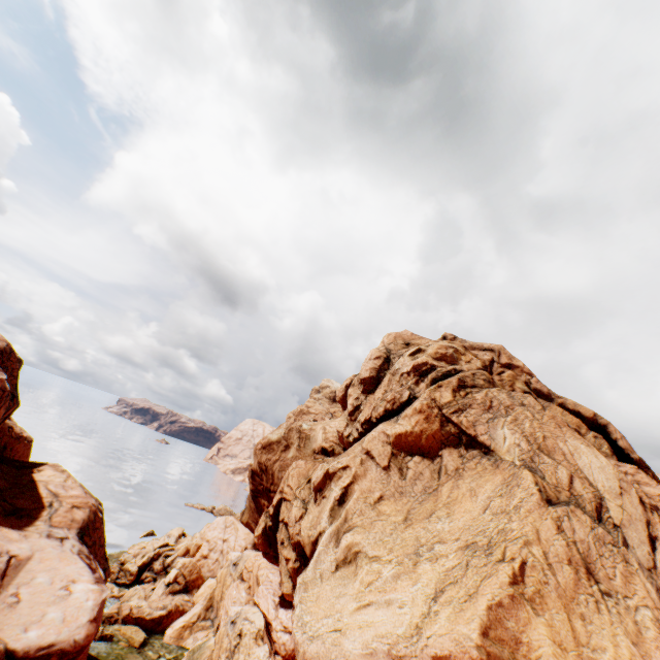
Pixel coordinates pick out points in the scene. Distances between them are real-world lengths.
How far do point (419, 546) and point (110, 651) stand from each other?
33.3 m

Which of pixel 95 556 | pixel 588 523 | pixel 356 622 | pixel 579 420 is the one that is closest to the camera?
pixel 356 622

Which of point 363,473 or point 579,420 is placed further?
point 579,420

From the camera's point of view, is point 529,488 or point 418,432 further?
point 418,432

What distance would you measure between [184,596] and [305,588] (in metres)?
33.8

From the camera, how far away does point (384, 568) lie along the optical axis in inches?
626

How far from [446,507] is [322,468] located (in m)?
7.77

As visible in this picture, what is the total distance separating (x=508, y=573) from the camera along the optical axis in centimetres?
1459

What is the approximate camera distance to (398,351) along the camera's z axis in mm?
29391

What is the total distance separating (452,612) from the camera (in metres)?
13.5

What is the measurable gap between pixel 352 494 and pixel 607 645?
1234cm

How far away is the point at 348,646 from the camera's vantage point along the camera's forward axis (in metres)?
13.3

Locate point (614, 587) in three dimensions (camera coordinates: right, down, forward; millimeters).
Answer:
(13439, 12170, 15609)

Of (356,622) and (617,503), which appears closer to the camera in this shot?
(356,622)

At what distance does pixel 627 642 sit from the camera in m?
13.7

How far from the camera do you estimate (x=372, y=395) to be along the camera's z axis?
88.0ft

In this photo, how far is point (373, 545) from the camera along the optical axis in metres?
17.1

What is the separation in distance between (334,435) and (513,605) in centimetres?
2108

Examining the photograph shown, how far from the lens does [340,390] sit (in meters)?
35.0

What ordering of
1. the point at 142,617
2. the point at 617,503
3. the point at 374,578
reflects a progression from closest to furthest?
1. the point at 374,578
2. the point at 617,503
3. the point at 142,617

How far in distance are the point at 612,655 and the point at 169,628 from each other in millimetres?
41229

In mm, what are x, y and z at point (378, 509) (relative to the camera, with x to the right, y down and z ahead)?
(2855, 10489, 19234)

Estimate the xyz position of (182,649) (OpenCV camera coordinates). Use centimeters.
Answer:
(-1526, 3291, 3403)
